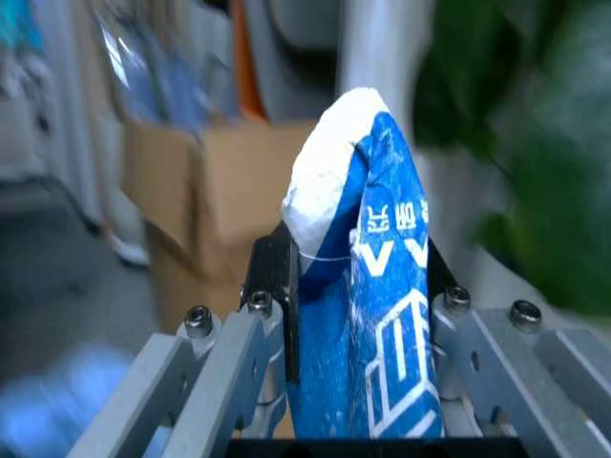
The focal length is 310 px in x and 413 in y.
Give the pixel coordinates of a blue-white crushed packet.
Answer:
(368,305)

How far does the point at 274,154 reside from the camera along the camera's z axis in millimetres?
653
